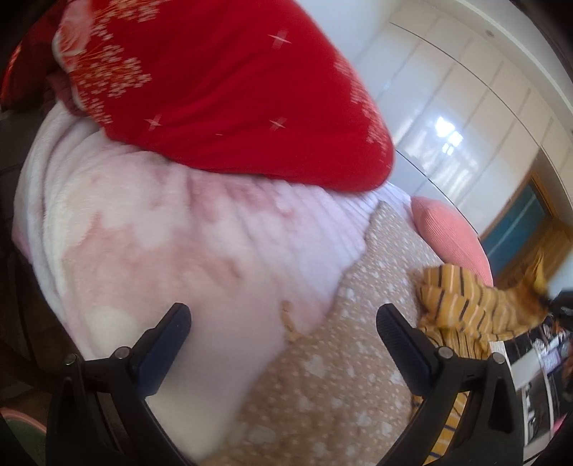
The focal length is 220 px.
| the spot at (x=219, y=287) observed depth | 0.138 m |
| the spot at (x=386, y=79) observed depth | 1.570 m |
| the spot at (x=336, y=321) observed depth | 0.168 m |
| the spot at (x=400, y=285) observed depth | 0.284 m |
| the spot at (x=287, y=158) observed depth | 0.263 m |
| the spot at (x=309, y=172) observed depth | 0.302 m |
